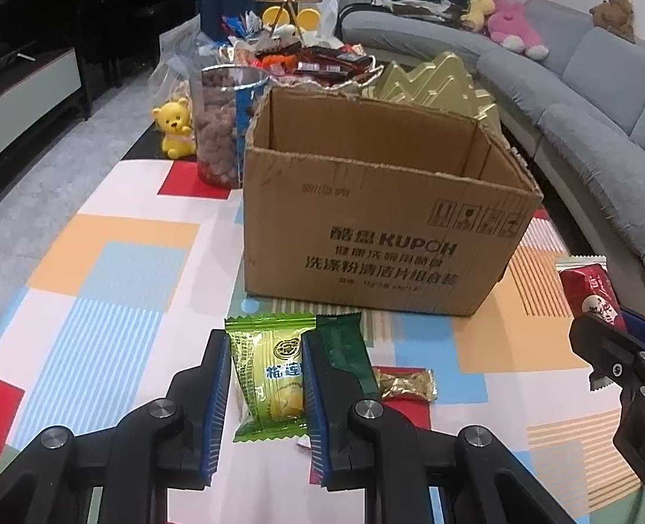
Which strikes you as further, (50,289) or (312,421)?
(50,289)

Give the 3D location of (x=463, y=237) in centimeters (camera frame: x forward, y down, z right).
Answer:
(27.4, -1.8, 11.3)

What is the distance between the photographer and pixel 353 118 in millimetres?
354

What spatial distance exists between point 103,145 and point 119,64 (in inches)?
34.48

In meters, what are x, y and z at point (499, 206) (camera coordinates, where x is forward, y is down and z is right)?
(0.251, -0.041, 0.136)

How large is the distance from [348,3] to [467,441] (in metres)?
2.792

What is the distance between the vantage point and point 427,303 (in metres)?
0.335

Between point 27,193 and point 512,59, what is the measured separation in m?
2.353

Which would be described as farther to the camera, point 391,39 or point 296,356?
point 391,39

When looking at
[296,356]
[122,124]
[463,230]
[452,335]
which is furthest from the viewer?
[122,124]

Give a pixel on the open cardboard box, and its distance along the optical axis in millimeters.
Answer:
[375,238], 279 millimeters

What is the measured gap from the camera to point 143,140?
0.528 m

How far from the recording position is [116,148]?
1252mm

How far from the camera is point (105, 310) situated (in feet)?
0.990

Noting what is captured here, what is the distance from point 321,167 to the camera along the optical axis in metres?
0.236

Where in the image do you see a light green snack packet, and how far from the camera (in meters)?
(272, 379), 0.110 meters

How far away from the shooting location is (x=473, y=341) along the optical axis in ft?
1.103

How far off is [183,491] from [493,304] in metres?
0.351

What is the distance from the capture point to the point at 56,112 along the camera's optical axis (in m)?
1.175

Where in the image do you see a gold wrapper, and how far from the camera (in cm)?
(408, 384), 28.7 cm
